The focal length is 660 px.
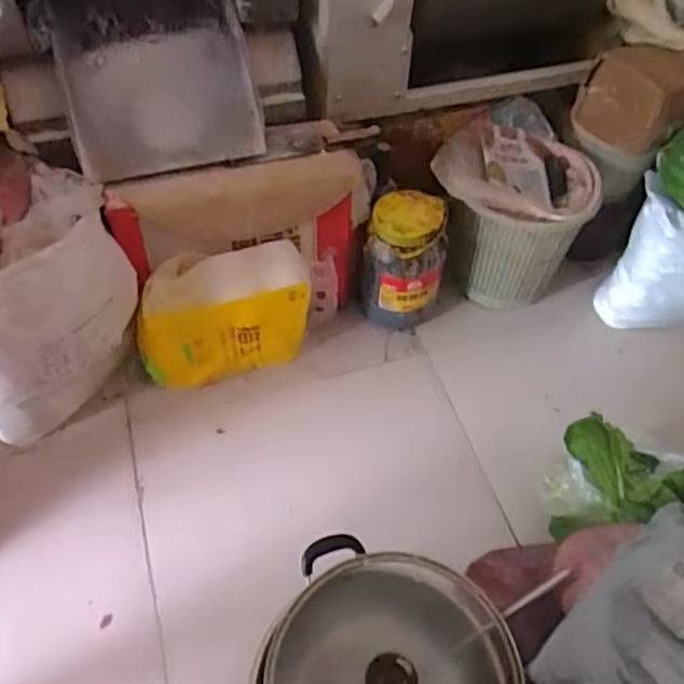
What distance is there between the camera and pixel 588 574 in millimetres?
869

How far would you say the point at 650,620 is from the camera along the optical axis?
0.653 meters

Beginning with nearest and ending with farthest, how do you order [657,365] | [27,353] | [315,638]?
[315,638], [27,353], [657,365]

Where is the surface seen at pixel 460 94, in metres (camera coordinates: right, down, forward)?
(0.234, -0.490, 1.311)

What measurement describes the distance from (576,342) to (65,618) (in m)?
1.104

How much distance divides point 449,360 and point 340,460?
1.129 feet

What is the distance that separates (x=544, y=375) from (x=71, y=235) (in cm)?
92.7

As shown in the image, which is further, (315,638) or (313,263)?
(313,263)

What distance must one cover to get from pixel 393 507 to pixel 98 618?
519 mm

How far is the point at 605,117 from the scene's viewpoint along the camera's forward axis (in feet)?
4.158

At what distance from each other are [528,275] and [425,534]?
601 millimetres

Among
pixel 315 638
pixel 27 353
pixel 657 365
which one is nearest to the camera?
pixel 315 638

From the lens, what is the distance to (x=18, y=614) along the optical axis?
43.08 inches

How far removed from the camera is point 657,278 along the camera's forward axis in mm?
1332

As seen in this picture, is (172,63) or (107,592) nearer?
(107,592)

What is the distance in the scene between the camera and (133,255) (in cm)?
117.2

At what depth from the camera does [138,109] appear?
4.152ft

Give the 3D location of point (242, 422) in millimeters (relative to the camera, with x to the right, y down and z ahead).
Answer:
(-195, 157, 1294)

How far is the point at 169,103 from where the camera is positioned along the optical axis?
1.262m

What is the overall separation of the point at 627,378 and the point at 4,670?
123.1 cm

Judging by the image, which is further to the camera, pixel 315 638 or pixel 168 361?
pixel 168 361

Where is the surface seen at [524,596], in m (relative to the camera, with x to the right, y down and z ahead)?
(0.240, 0.333, 0.868)

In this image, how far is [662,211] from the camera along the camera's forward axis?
4.151 ft
